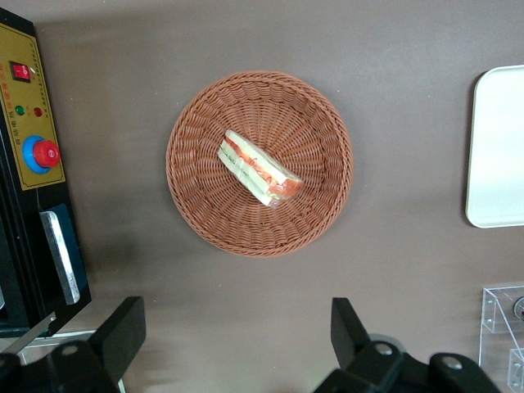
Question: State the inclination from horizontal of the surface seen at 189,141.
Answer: ~56 deg

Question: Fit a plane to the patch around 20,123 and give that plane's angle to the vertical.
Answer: ~2 deg

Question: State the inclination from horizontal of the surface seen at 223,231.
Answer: ~57 deg

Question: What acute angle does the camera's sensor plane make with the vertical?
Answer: ~77 deg

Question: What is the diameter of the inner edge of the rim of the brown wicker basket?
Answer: ~27.4 cm

